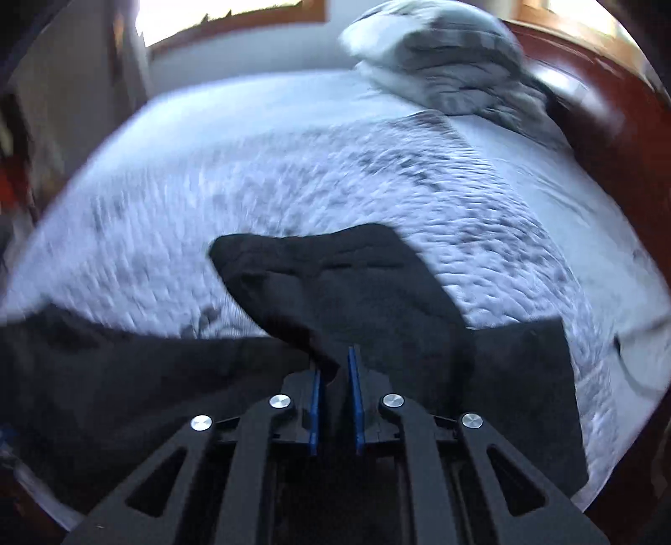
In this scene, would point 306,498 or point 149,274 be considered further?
point 149,274

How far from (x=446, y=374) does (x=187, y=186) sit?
460 millimetres

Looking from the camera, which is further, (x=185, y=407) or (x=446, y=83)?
(x=446, y=83)

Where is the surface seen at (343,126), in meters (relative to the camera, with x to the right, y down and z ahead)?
(0.018, -0.354, 0.496)

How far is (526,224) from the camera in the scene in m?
0.298

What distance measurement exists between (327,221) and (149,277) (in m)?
0.225

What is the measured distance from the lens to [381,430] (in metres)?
0.068

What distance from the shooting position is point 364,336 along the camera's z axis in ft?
0.627

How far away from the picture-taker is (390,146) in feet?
1.415

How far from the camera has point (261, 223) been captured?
0.973 ft

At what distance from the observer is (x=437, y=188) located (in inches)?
13.60

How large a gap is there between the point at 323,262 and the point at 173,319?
16.1 centimetres

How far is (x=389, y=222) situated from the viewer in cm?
29.3

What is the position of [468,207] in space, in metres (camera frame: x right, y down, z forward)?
(0.187, -0.110, 0.317)

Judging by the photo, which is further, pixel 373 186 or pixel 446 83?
pixel 446 83

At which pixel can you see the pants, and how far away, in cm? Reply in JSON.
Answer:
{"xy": [335, 289], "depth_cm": 21.8}

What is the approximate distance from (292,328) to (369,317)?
0.061 m

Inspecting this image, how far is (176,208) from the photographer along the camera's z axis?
0.331 metres
